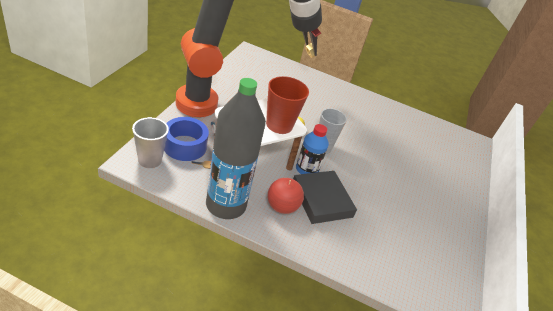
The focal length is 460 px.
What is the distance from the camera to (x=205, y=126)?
3.546 ft

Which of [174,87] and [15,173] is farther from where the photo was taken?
[174,87]

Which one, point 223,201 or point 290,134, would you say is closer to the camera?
point 223,201

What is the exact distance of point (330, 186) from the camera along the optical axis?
1042mm

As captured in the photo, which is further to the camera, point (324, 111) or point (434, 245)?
point (324, 111)

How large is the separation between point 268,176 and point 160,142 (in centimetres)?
26.0

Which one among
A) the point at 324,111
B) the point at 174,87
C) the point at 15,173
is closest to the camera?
the point at 324,111

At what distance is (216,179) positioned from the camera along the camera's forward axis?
888 millimetres

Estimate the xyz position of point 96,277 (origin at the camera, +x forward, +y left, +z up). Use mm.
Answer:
(1639, 644, -438)

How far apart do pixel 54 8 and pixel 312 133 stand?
5.762ft

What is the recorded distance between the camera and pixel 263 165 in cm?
109.4

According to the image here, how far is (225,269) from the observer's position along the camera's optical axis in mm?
1767

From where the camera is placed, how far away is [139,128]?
0.991m

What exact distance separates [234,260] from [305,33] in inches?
38.98

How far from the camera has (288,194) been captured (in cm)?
94.6

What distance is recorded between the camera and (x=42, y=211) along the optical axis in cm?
180.0

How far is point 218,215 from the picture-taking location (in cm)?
94.5

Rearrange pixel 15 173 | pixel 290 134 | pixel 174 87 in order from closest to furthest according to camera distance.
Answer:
pixel 290 134
pixel 15 173
pixel 174 87

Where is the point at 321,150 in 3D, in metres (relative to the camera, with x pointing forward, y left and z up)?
(1.041, -0.103, 0.011)

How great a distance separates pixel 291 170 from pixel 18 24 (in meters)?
1.987

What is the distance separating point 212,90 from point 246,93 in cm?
46.2

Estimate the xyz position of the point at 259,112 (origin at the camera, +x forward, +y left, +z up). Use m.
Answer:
(0.809, 0.030, 0.076)

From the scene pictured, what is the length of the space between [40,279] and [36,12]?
4.486 feet
